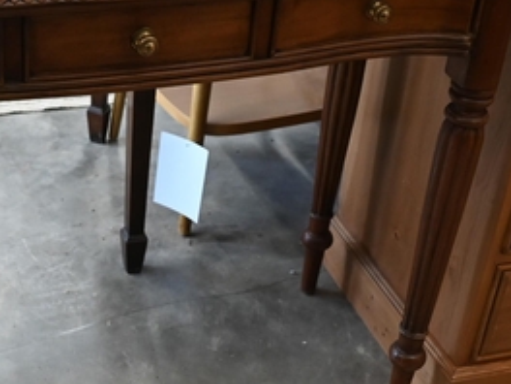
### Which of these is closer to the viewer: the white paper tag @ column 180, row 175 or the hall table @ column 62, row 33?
hall table

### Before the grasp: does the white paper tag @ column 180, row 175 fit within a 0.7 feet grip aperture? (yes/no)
Yes

